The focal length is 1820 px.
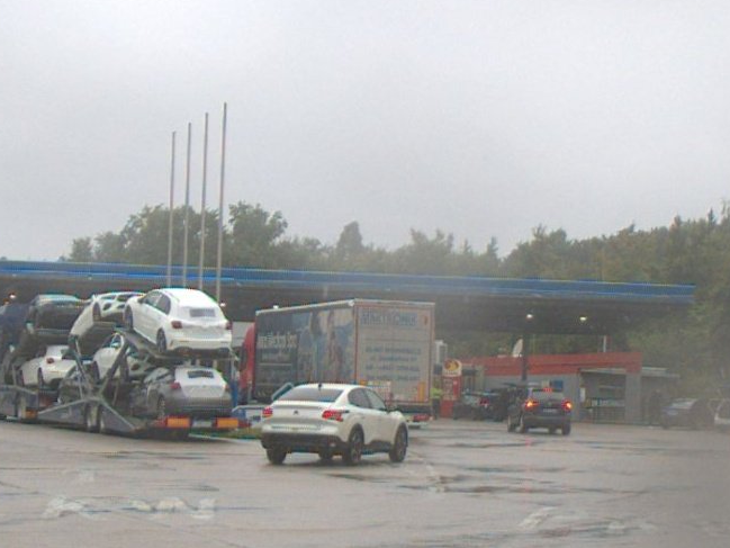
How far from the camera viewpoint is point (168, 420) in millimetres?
44720

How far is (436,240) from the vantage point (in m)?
55.5

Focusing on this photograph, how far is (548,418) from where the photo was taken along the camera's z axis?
65.6 m

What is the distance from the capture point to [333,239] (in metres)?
55.1

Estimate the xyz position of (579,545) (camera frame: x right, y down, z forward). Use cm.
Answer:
(208, 250, 1745)

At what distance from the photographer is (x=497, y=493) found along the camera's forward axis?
84.1 ft

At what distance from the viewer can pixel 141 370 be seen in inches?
1884

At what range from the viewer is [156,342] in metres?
46.2

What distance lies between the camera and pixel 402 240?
5525cm

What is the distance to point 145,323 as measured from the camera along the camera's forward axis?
46.2m
